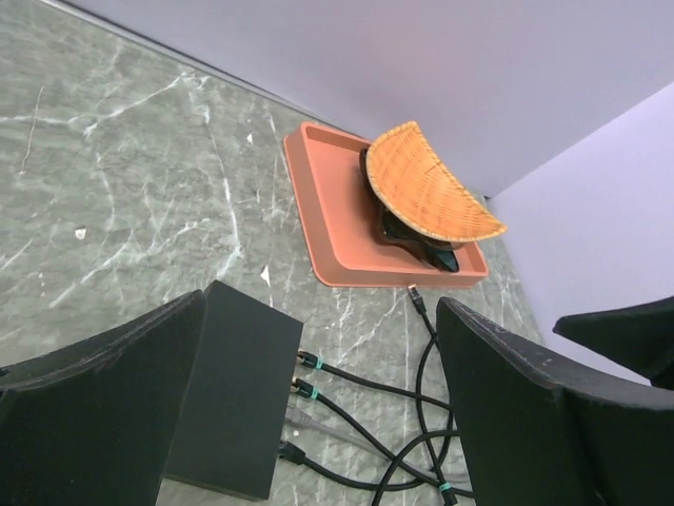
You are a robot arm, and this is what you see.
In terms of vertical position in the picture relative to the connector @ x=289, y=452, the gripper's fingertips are further up.
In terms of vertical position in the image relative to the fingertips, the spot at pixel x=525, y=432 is further down.
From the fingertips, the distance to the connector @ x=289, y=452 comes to 25.4 cm.
